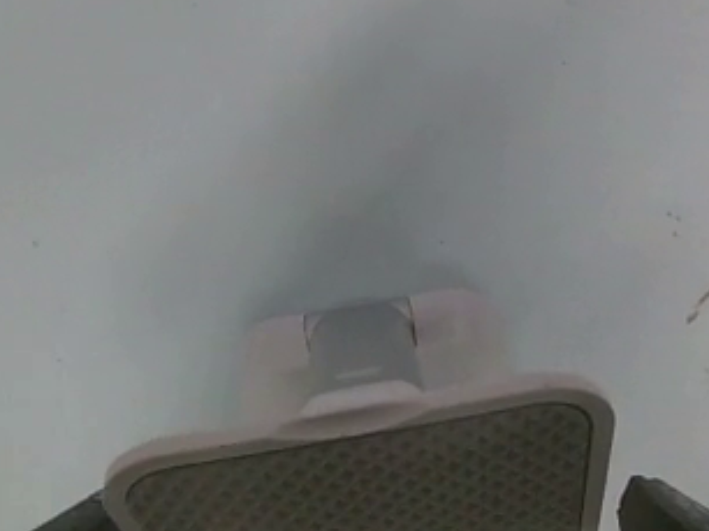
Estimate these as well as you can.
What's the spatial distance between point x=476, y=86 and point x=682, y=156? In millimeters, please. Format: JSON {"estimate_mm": 56}
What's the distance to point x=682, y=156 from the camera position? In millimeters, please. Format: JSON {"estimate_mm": 233}
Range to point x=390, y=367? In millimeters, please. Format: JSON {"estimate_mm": 224}
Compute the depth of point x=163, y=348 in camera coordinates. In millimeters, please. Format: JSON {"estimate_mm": 233}
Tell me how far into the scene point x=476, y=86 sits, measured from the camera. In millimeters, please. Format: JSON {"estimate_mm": 238}
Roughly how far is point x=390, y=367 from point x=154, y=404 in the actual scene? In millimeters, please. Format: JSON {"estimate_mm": 61}
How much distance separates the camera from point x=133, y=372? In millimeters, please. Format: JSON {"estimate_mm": 232}
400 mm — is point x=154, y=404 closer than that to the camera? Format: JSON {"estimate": true}
